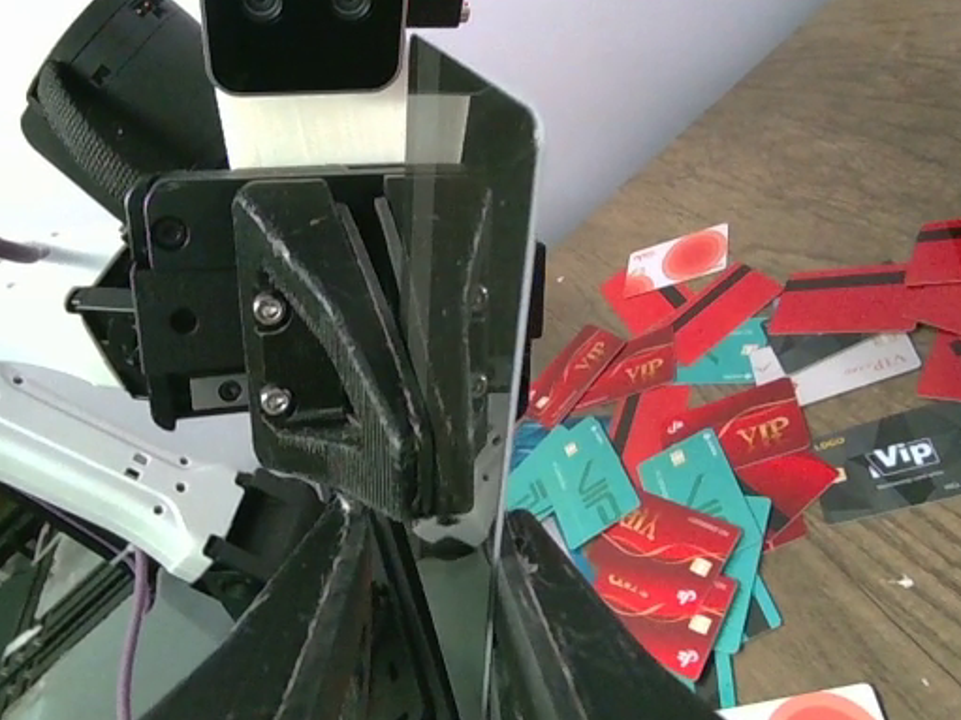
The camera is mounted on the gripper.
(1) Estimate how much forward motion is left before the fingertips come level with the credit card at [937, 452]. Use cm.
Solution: 22.1
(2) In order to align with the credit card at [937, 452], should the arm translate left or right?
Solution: right
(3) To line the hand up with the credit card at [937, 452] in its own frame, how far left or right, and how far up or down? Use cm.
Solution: right 25.3 and down 15.3
